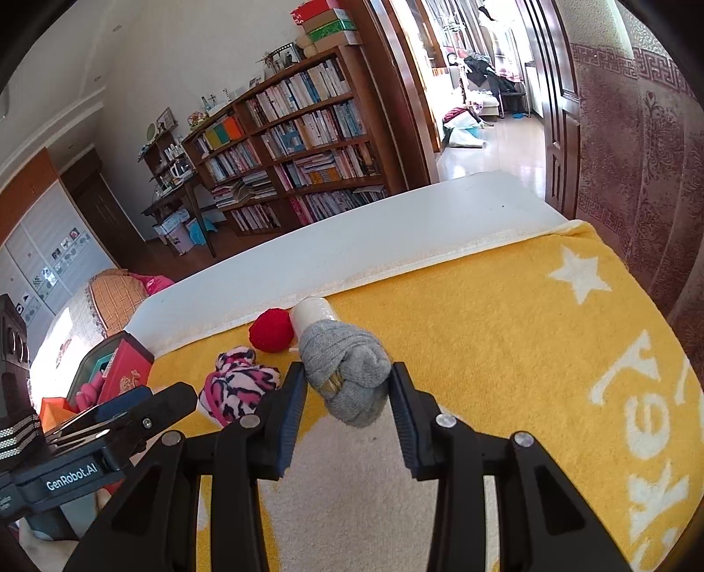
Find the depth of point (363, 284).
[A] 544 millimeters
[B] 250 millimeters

B

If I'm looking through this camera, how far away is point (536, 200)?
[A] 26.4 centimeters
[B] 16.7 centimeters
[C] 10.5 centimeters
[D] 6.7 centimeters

A

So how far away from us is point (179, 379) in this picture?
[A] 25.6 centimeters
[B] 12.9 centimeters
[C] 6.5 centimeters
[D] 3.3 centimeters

A

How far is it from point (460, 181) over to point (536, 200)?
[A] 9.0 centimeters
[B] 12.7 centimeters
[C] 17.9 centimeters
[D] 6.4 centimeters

B

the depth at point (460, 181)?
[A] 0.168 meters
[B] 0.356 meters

B

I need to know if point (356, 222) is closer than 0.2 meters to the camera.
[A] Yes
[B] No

B

